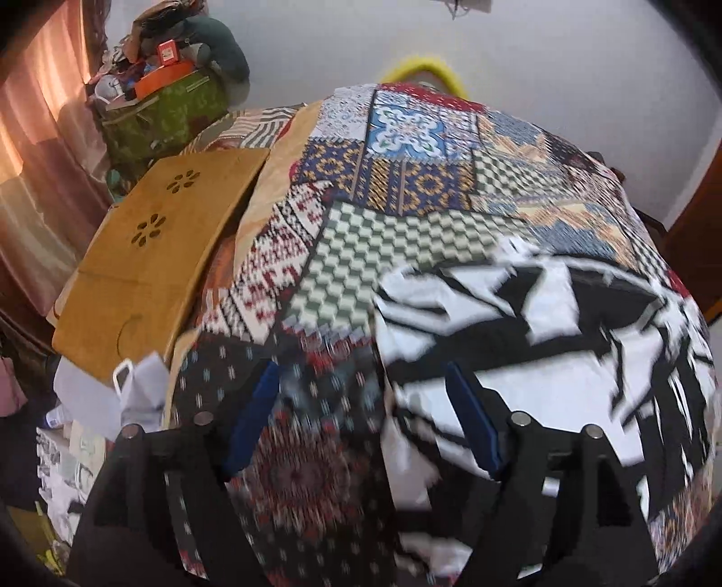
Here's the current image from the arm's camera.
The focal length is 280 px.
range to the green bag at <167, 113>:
29.8 inches
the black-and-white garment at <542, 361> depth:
6.9 inches
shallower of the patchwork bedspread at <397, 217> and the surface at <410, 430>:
the surface at <410, 430>
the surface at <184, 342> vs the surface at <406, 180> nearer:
the surface at <184, 342>
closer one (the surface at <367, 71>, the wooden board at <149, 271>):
the wooden board at <149, 271>
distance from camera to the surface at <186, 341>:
8.4 inches
